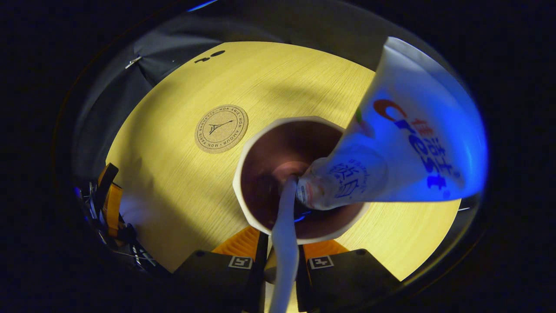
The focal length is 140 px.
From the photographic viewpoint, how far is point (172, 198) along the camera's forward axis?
0.172 meters

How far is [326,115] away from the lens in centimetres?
19.6

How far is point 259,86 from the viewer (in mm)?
225

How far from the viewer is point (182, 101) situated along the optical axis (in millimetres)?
237

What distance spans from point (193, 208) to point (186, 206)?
0.044ft

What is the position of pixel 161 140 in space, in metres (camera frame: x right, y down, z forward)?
(-0.240, -0.048, 0.209)

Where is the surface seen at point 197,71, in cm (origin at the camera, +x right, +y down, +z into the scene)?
(-23.8, -29.6, 27.7)

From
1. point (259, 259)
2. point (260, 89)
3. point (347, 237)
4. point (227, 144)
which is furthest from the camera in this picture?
point (260, 89)

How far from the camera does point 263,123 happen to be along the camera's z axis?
0.649 ft

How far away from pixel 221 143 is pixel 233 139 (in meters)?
0.021

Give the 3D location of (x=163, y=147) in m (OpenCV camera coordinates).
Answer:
(-0.223, -0.029, 0.203)

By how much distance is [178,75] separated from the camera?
11.47 inches

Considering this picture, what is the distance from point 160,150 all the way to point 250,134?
0.193 m

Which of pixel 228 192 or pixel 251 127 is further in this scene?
pixel 251 127

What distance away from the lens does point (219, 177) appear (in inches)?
6.98

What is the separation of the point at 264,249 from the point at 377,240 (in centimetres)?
17.0

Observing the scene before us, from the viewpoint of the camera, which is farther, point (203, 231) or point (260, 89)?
point (260, 89)

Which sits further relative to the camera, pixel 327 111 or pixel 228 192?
pixel 327 111

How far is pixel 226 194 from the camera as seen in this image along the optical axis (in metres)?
0.170

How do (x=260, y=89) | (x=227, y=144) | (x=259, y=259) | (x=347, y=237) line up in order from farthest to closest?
(x=260, y=89), (x=227, y=144), (x=347, y=237), (x=259, y=259)

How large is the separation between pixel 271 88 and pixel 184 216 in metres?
0.282

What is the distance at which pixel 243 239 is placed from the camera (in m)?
0.095

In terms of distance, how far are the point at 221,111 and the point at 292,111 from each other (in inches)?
4.75
